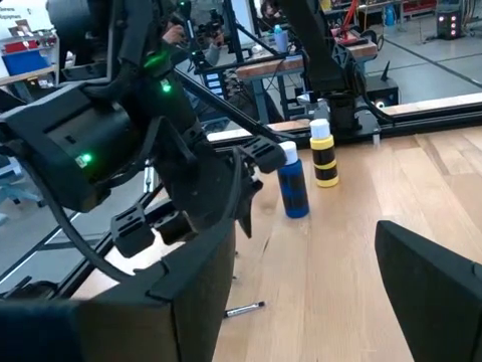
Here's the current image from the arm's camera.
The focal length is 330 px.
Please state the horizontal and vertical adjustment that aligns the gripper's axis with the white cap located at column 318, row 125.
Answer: 4.5 centimetres right, then 3.6 centimetres down
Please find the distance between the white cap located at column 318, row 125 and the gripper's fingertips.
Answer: about 36.3 centimetres
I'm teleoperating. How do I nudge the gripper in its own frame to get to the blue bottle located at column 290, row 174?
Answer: 0.4 centimetres right, then 8.4 centimetres down, then 29.0 centimetres forward
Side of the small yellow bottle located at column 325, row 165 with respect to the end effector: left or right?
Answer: right
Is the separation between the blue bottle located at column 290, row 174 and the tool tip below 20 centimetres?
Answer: no
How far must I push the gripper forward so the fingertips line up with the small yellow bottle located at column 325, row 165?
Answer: about 35.9 centimetres
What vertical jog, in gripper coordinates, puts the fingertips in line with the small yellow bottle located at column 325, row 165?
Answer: 9.5 centimetres down
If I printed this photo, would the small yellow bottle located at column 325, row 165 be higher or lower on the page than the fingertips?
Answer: higher
